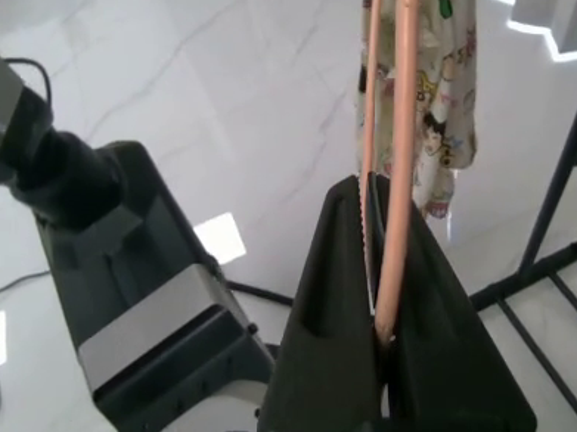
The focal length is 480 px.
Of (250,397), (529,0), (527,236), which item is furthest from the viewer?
(529,0)

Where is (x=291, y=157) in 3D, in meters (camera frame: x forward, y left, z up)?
(1.368, -0.011, 0.170)

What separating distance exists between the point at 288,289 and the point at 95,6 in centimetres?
150.6

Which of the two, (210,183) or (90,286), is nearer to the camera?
(90,286)

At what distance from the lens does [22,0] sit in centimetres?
209.3

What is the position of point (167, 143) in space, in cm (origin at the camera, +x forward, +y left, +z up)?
(148.5, 36.7, 22.3)

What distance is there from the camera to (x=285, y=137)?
1.407 metres

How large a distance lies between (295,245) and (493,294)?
1.611ft

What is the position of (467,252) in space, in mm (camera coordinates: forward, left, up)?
(1160, -447, -92)

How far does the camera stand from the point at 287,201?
1.295m

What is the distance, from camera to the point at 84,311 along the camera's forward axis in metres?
0.478

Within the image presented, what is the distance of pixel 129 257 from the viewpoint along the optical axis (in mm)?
491

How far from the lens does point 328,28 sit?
5.311 ft

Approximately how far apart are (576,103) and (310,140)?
766mm

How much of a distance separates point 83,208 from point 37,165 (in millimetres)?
63

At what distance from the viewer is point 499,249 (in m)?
1.143

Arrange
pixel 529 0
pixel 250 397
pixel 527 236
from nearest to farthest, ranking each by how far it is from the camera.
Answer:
pixel 250 397 < pixel 527 236 < pixel 529 0

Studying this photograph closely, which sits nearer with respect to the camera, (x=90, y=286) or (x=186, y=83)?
(x=90, y=286)

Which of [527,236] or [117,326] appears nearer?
[117,326]

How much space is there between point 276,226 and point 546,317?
2.255ft

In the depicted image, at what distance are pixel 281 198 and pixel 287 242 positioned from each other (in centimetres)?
13.7

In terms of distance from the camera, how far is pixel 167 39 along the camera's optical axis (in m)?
1.750

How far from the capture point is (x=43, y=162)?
449 mm
